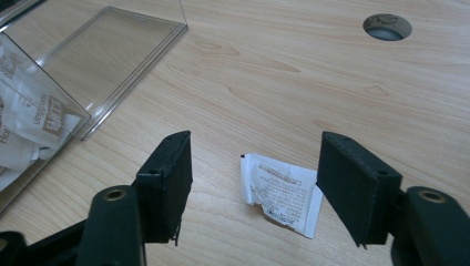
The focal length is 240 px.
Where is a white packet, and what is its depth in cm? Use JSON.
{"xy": [279, 187], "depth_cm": 18.0}
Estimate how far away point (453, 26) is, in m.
0.256
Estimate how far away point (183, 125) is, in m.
0.229
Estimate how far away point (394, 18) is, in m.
0.277
